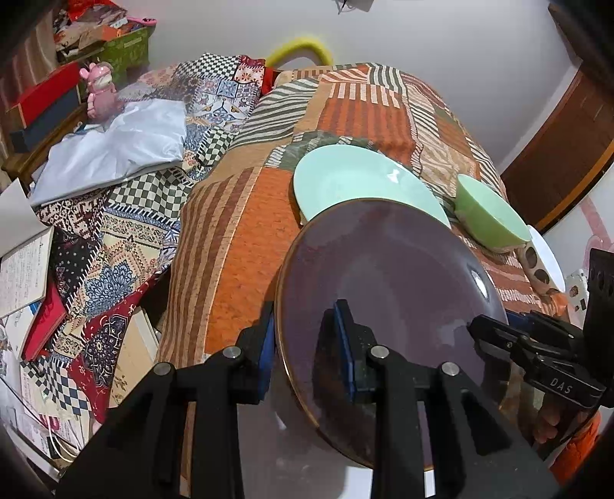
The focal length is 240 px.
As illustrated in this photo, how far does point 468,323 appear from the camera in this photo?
147mm

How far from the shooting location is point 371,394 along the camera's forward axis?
65 millimetres

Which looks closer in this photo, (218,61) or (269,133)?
(269,133)

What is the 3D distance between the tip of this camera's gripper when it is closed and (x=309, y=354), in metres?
0.031

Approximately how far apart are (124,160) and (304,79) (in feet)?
1.423

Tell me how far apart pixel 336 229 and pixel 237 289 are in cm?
7.6

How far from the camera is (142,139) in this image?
13.91 inches

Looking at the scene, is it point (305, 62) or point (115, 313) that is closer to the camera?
point (115, 313)

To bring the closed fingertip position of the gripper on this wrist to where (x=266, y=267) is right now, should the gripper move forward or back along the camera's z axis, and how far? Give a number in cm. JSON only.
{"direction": "forward", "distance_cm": 3.4}

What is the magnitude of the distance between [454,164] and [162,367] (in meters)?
0.524

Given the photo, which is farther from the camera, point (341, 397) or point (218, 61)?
point (218, 61)

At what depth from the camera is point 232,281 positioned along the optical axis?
0.153 metres

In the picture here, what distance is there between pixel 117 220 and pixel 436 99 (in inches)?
34.99

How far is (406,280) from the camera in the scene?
156mm

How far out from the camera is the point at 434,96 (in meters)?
0.554

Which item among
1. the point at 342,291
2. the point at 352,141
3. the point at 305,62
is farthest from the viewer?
the point at 305,62

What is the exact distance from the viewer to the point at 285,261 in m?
0.125

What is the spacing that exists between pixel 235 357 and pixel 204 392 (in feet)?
0.063

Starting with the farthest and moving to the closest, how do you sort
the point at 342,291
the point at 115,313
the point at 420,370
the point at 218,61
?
the point at 218,61, the point at 115,313, the point at 342,291, the point at 420,370

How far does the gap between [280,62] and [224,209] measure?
55.01 inches

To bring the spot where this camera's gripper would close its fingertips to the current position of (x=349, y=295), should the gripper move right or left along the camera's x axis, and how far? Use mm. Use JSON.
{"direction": "right", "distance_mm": 25}

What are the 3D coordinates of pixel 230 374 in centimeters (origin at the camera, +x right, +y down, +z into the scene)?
(-2.6, 4.3, 6.8)

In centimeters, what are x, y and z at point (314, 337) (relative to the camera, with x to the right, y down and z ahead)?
(0.3, 4.4, 11.0)

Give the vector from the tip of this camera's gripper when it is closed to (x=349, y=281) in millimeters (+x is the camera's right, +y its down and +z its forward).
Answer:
(25, -14, 10)

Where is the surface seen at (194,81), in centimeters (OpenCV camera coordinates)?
(-38.0, -55.7, 57.8)

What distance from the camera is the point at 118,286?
29.8 cm

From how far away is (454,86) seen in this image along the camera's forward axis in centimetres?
114.6
